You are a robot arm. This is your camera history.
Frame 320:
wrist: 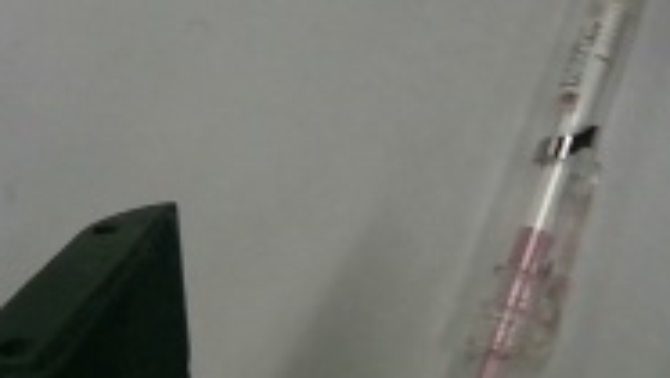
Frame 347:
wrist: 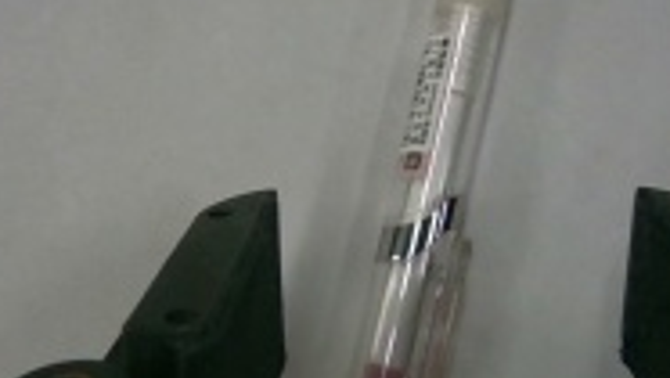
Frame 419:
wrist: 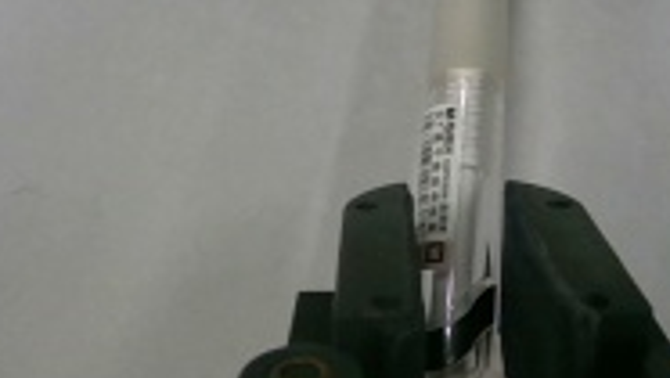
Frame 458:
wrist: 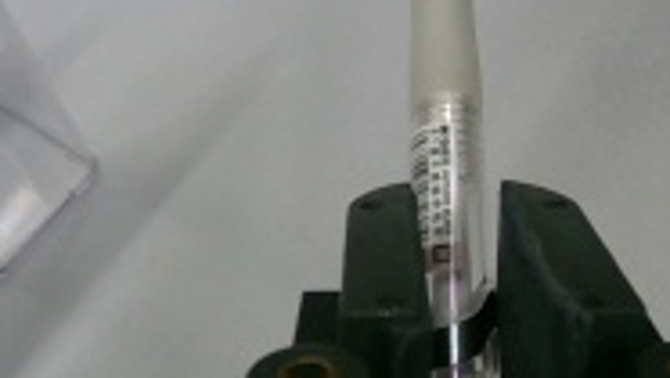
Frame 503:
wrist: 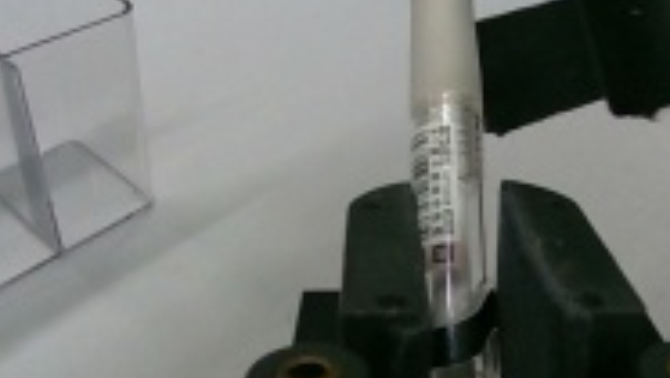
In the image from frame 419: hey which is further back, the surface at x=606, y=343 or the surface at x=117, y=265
The surface at x=117, y=265 lies farther out.
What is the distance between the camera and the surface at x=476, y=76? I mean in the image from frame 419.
Maybe 99 mm.
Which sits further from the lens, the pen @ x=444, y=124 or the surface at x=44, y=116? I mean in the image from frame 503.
the surface at x=44, y=116
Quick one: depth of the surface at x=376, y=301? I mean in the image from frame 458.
76 mm or so.
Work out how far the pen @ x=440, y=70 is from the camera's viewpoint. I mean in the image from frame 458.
102 mm or so.
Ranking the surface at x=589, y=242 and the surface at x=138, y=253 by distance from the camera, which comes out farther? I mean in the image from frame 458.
That would be the surface at x=138, y=253.
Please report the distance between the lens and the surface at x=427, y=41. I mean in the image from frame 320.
It's about 183 mm away.
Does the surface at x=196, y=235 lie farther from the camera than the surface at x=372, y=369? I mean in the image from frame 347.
nope
